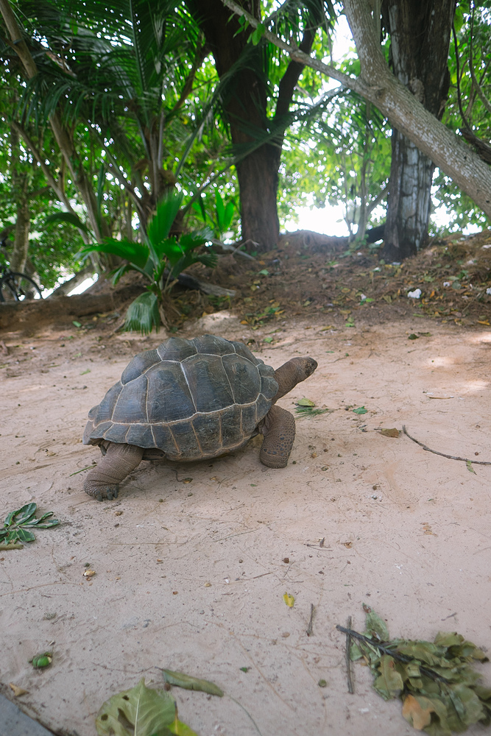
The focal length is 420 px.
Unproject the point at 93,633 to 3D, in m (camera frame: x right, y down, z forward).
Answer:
(-0.61, 1.06, 1.67)

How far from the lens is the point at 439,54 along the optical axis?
6656 mm

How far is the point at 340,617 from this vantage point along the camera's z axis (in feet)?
5.49

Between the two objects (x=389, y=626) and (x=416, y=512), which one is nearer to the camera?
(x=389, y=626)

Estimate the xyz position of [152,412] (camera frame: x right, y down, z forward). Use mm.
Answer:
(-595, 283, 2662)

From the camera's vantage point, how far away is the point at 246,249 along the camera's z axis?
9.57 meters

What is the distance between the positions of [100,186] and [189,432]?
6.67m

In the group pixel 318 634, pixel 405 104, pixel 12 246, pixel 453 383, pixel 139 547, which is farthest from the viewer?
pixel 12 246

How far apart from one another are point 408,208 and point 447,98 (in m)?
1.88

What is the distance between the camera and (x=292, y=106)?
34.0 ft

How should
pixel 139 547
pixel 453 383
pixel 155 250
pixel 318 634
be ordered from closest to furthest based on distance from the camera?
pixel 318 634, pixel 139 547, pixel 453 383, pixel 155 250

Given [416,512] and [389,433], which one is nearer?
[416,512]

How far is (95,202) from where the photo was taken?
351 inches

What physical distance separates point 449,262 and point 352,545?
6.37 metres

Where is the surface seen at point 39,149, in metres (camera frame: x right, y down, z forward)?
(-4.29, -4.55, 8.71)

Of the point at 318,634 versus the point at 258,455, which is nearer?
the point at 318,634

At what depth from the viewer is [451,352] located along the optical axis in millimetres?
4793

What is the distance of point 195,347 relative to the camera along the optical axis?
296 cm

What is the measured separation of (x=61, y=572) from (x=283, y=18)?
7.25 metres

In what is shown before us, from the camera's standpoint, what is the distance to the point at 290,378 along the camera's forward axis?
10.9 ft

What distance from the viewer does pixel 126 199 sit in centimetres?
1134

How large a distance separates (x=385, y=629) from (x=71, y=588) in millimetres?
1369

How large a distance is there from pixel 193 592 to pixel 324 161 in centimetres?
1208
